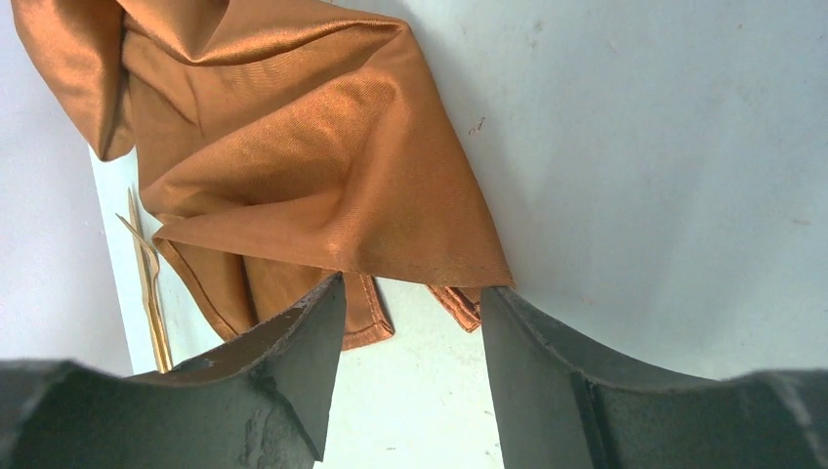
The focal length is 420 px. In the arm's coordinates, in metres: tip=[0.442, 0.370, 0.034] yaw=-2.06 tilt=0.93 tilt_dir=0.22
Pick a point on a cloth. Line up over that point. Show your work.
Cloth: pixel (269, 98)
Where the gripper would land: (417, 280)
Offset right in the image ≈ -0.104 m
Offset up in the image ≈ 0.068 m
Image right, in the arm's axes = (cos(yaw), sin(yaw)) = (cos(-2.06), sin(-2.06)) = (-0.470, -0.883)
Image up, in the arm's axes = (-sin(yaw), cos(yaw)) = (0.883, -0.470)
Move = offset right × image right + offset up × image up = -0.104 × (-0.470, -0.883) + 0.068 × (0.883, -0.470) = (0.109, 0.060) m
Goal = tip + move = (0.442, 0.370) + (0.109, 0.060) = (0.551, 0.430) m
Distance to move = √(0.109² + 0.060²) = 0.124 m
Already lined up (within 0.02 m)? 0.124 ≥ 0.02, so no
